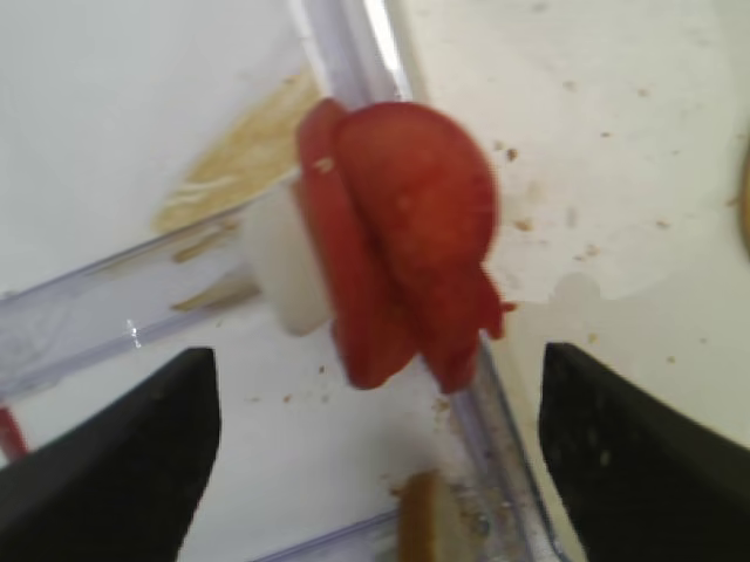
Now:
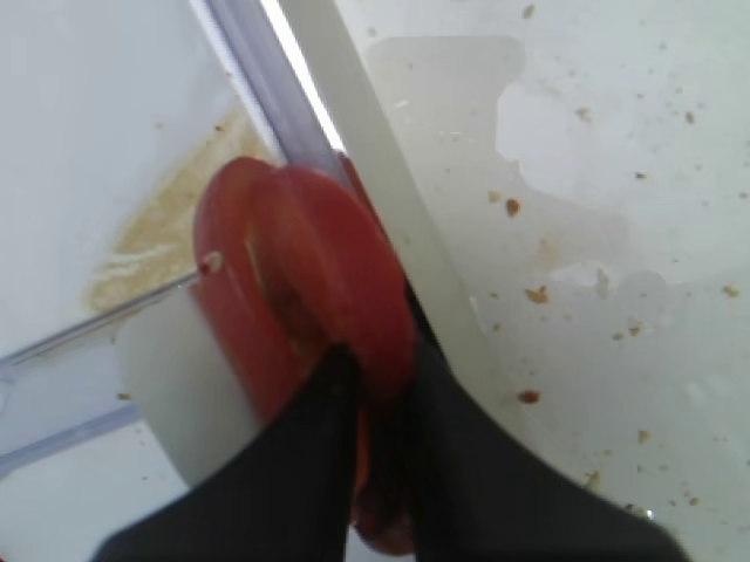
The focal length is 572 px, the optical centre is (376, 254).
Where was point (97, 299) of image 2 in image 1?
[164, 221]
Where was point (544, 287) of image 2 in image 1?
[529, 218]
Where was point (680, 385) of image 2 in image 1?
[624, 297]
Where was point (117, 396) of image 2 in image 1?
[170, 307]
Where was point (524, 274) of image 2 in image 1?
[516, 208]
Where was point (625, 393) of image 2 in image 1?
[584, 303]
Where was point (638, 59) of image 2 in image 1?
[606, 48]
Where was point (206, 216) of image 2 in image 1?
[310, 134]
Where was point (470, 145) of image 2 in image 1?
[483, 106]
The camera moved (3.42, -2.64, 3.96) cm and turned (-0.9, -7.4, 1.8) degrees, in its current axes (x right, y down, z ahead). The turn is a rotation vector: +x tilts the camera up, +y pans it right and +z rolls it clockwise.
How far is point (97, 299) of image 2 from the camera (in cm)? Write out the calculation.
Match in image 1: (164, 221)
Lens distortion: small
With the camera's turn undone = (164, 221) rotated by (0.9, 7.4, -1.8) degrees = (243, 219)
Disparity in x = 243 - 97 = 146 px
Pixels from centre = 243 - 376 = -133 px
Depth = (focal length * move right - pixels from centre * move ahead) / disparity = (572 * 3.42 - (-133) * 3.96) / 146 = (1956.24 - (-526.68)) / 146 = 2482.92 / 146 = 17.0 cm
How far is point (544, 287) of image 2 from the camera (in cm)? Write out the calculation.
Match in image 1: (529, 218)
Lens distortion: small
With the camera's turn undone = (529, 218) rotated by (0.9, 7.4, -1.8) degrees = (610, 201)
Disparity in y = 201 - 287 = -86 px
Pixels from centre = 201 - 254 = -53 px
Depth = (focal length * move down - pixels from centre * move ahead) / disparity = (572 * (-2.64) - (-53) * 3.96) / (-86) = (-1510.08 - (-209.88)) / (-86) = -1300.2 / (-86) = 15.1 cm
